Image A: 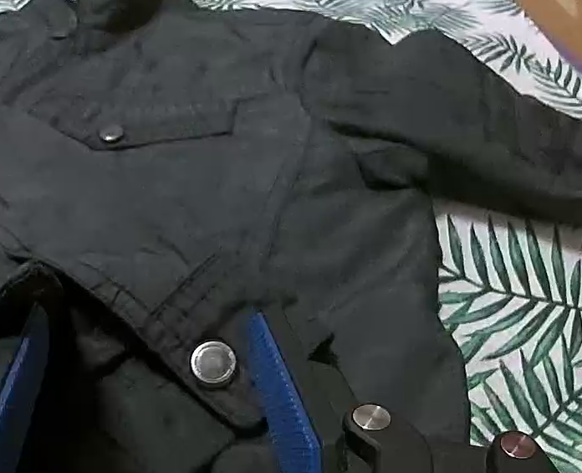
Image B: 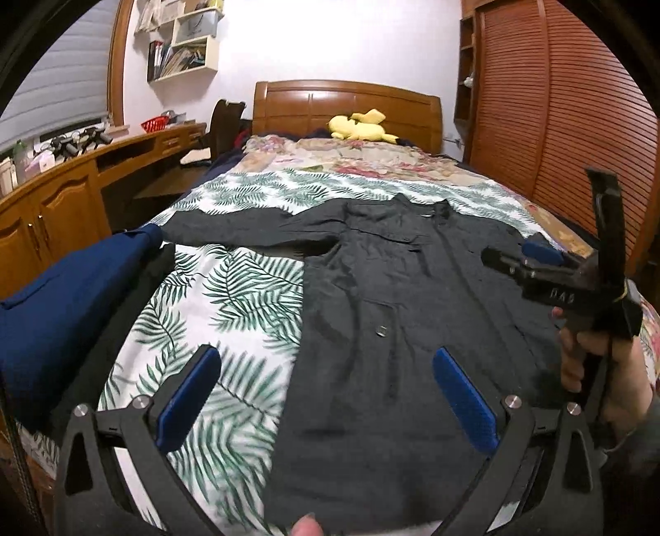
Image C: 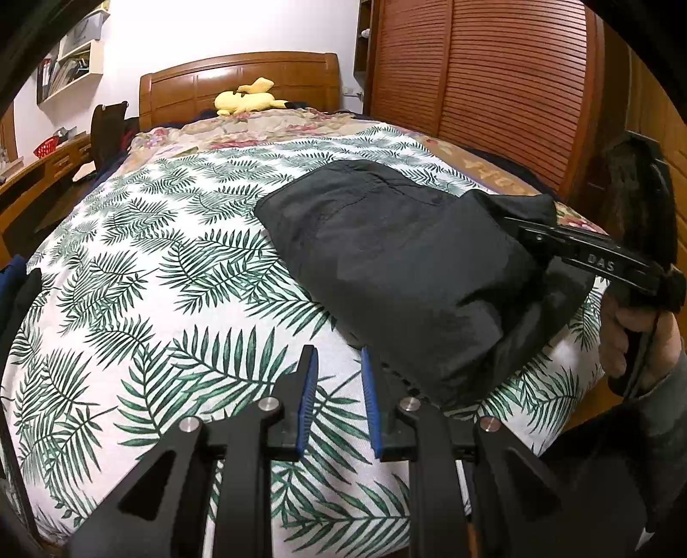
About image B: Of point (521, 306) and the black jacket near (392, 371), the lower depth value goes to the black jacket near (392, 371).
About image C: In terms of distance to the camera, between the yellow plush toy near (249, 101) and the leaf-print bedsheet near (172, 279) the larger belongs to the yellow plush toy.
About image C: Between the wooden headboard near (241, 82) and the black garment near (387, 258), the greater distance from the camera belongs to the wooden headboard.
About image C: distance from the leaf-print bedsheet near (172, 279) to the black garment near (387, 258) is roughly 25 centimeters
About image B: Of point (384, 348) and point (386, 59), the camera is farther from point (386, 59).
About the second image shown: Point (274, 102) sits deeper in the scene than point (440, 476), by 138 centimeters.
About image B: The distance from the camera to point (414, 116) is 158 centimeters.
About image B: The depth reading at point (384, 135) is 149 centimeters.
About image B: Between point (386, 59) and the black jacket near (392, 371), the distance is 214 centimeters.
